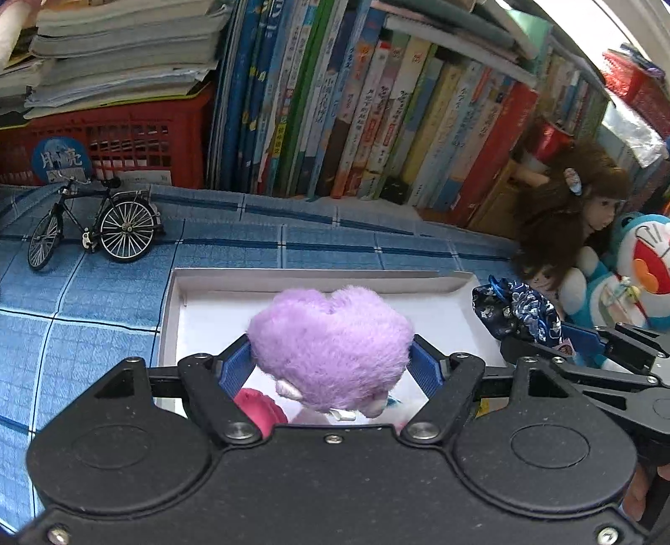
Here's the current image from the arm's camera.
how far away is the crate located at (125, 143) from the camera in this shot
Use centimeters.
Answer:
The depth is 25.5 centimeters.
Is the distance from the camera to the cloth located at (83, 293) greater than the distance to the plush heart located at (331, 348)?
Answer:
Yep
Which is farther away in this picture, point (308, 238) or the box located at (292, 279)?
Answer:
Point (308, 238) is further away.
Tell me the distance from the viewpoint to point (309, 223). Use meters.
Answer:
0.354 meters or so.
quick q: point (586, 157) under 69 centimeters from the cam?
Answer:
Yep
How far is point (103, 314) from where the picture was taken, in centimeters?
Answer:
Its depth is about 21.9 centimeters.
